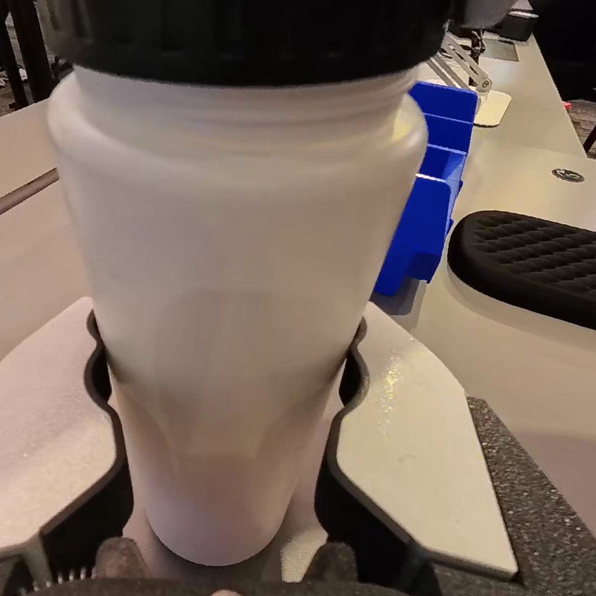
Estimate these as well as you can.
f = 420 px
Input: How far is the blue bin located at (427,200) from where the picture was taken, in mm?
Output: Looking through the camera, the blue bin located at (427,200) is about 283mm away.
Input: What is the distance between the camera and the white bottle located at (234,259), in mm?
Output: The distance between the lens and the white bottle located at (234,259) is 65mm.
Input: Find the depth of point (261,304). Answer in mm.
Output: The camera sees point (261,304) at a depth of 73mm.
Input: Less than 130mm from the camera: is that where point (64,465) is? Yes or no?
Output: yes
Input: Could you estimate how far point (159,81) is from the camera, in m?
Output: From the viewpoint of this photo, point (159,81) is 0.051m away.
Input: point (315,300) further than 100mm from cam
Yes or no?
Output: no
